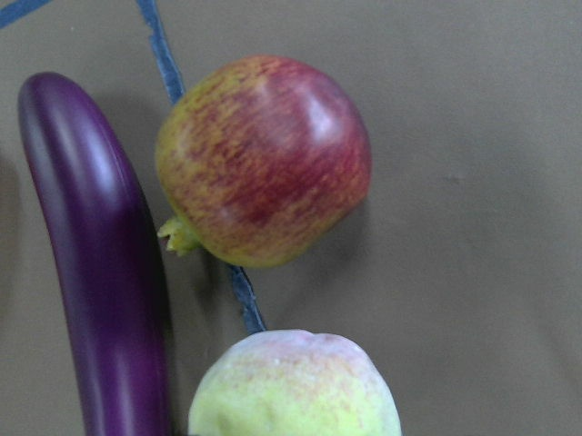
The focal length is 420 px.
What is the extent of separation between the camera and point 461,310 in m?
0.182

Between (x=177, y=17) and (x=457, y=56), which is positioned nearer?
(x=457, y=56)

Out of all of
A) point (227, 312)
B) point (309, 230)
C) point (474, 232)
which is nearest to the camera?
point (309, 230)

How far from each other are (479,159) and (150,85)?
0.160m

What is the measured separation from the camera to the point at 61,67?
22.2 centimetres

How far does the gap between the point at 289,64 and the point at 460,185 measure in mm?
94

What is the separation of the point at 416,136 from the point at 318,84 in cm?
6.8

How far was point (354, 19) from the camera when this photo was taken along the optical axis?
0.189m

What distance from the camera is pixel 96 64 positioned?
21.7 cm

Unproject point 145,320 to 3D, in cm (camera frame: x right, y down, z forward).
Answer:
(-6.5, 4.6, 18.7)

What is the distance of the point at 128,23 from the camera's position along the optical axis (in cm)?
21.3

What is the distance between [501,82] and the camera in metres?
0.177

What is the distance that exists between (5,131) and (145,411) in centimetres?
16.8

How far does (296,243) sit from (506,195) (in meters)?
0.098

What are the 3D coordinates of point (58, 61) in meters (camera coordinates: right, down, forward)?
(-0.124, -0.082, 0.222)

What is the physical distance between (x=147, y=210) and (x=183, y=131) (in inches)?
3.26

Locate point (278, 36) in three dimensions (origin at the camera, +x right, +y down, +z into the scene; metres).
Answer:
(-0.006, -0.084, 0.197)

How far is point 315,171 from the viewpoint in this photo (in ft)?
0.417

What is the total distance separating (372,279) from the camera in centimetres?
19.0

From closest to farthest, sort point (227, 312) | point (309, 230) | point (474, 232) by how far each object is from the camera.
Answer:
point (309, 230)
point (474, 232)
point (227, 312)

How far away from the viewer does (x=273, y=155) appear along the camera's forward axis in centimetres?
12.5

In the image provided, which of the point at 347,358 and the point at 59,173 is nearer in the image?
the point at 347,358
